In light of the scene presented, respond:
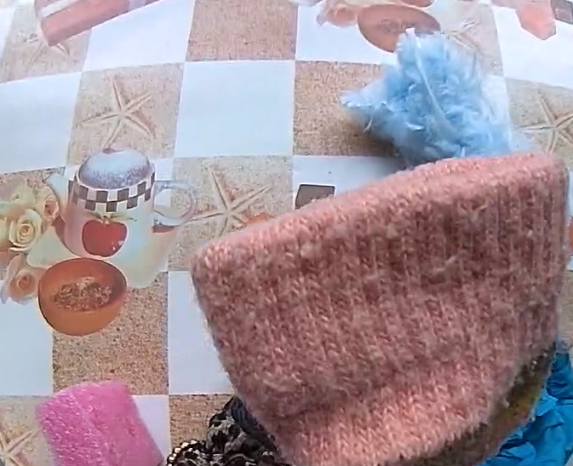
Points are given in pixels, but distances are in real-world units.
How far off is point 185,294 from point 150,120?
0.104m

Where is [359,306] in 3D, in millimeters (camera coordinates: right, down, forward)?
(12, 12, 83)

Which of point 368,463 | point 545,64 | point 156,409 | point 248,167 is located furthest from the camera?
point 545,64

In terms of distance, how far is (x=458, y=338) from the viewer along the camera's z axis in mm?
88

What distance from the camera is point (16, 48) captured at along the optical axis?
30.6 cm

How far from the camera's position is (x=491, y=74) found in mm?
309

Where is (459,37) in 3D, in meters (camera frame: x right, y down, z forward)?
(0.106, -0.133, 0.315)

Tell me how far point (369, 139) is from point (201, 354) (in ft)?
0.489

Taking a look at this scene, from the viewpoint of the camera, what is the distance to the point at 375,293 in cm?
8.3

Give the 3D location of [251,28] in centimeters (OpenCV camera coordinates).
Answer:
(-2.6, -12.8, 31.1)

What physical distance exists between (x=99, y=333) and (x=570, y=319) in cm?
26.4

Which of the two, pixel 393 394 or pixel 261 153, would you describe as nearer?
pixel 393 394

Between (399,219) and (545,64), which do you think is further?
(545,64)

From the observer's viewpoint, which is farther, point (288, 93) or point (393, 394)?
point (288, 93)

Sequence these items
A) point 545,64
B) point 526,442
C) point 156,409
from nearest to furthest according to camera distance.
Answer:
point 526,442, point 156,409, point 545,64

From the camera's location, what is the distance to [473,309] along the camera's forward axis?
8.9 cm

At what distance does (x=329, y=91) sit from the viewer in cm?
30.1

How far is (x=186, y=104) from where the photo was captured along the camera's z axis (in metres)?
0.297

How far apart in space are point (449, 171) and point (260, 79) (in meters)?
0.230

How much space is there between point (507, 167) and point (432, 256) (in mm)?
24

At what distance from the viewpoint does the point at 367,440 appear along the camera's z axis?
3.22 inches

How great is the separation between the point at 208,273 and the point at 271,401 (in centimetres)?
2.4

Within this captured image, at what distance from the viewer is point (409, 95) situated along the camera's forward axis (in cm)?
26.6
